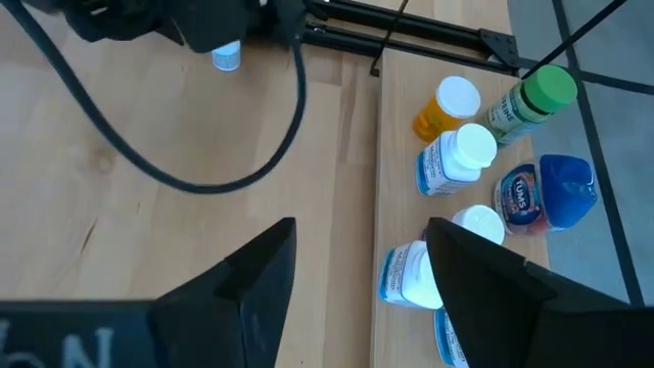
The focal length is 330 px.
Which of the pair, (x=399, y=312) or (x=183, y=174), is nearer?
(x=399, y=312)

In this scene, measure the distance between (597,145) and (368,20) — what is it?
1.792m

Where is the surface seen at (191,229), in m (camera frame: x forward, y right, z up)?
(0.338, -0.138, -0.048)

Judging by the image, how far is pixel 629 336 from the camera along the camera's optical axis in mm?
43

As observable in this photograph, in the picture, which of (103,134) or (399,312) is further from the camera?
(103,134)

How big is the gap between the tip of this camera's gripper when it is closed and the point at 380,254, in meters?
0.224

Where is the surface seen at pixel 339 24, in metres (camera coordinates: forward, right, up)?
(0.472, 0.020, 0.228)

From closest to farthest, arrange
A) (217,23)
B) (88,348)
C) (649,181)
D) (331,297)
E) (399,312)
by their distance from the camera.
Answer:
(88,348) < (217,23) < (399,312) < (331,297) < (649,181)

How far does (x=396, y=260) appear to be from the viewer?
0.956ft

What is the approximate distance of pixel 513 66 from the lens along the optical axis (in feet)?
1.522

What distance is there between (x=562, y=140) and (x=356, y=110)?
166.8 cm

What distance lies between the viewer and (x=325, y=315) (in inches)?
13.20

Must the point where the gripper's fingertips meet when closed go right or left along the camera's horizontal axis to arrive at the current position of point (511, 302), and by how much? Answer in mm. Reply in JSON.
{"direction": "right", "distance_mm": 27}

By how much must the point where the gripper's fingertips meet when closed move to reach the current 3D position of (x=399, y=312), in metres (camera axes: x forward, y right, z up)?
(0.199, 0.058, -0.103)

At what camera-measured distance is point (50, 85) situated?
35.9cm

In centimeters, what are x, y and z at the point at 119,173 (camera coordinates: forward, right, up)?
(34.3, -21.7, 1.0)

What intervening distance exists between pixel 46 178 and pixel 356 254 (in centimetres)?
32.6

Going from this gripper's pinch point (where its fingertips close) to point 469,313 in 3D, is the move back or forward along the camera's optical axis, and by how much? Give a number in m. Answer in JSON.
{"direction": "back", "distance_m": 0.029}

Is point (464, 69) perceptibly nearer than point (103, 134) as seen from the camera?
No

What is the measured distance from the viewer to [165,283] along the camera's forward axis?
0.316m

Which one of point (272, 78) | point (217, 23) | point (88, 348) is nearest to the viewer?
point (88, 348)

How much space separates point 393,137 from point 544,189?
15.3 cm

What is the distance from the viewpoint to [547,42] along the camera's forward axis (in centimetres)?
192.4

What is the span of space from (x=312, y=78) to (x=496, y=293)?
402 millimetres

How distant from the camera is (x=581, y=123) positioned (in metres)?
1.704

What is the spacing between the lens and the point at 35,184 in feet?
1.057

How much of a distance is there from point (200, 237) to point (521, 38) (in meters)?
2.196
